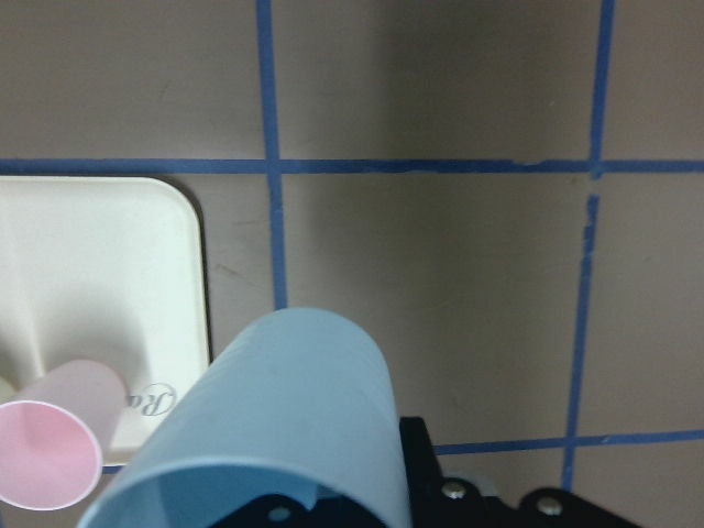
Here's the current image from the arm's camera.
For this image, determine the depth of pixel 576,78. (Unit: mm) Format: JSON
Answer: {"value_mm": 362}
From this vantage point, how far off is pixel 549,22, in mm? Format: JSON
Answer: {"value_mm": 351}
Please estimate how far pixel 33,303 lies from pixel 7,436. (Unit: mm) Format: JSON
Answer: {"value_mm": 94}
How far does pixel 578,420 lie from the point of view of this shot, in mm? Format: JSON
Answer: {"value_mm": 436}
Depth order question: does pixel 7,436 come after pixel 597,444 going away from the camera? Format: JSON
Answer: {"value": false}
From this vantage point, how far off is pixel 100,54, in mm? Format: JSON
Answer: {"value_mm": 335}
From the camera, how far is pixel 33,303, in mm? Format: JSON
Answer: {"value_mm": 373}
